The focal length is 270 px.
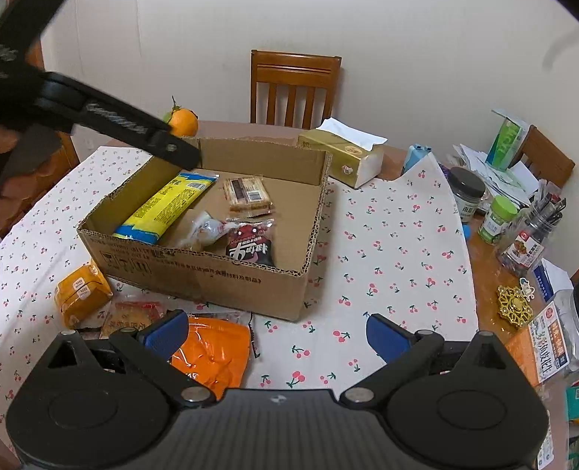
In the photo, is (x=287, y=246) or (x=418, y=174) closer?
(x=287, y=246)

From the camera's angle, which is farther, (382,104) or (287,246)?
(382,104)

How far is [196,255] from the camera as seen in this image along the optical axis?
0.223 meters

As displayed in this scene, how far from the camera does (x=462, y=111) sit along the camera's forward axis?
3.346ft

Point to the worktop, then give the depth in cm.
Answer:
(381, 255), 34.9 cm

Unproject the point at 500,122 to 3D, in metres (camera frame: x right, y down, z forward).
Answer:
(1.032, -0.566, 0.975)

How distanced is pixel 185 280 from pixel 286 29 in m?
1.187

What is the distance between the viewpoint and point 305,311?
0.924ft

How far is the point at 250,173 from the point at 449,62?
3.660ft

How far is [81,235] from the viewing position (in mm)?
242

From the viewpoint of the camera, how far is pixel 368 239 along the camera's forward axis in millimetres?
370

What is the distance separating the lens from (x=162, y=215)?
32.8cm

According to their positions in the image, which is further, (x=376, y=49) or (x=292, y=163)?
(x=376, y=49)

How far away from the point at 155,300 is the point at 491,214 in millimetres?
504

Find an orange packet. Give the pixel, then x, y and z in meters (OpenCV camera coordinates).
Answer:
[210,352], at (-0.067, 0.099, 0.213)

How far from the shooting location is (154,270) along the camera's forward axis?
253 mm

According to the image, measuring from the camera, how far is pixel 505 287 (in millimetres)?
307

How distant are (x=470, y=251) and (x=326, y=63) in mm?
974

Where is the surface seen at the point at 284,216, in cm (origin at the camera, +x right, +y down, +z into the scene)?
(-0.7, -2.5, 37.5)
